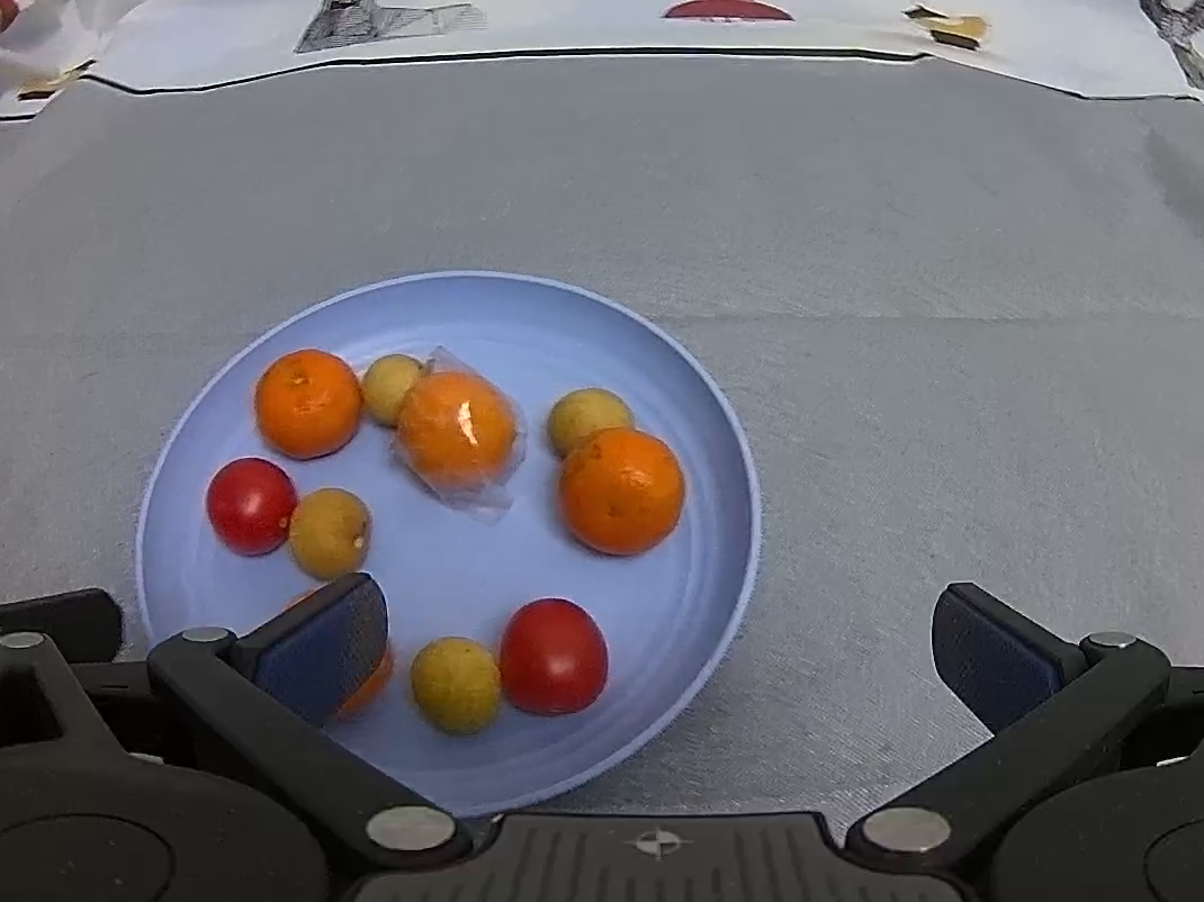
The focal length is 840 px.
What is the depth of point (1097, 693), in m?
0.074
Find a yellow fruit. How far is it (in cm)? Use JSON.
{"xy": [452, 672], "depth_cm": 21.1}
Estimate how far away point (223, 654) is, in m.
0.087
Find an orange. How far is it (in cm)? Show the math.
Pixel: (621, 488)
Edge pixels: (621, 427), (621, 555)
Apparent span = 555 - 427 = 128 px
Physical span ≈ 3.8 cm
Depth = focal length * physical span / apparent span = 840 * 3.8 / 128 = 24.9 cm
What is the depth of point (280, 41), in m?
0.476
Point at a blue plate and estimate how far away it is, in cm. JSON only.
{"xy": [446, 569], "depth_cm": 25.4}
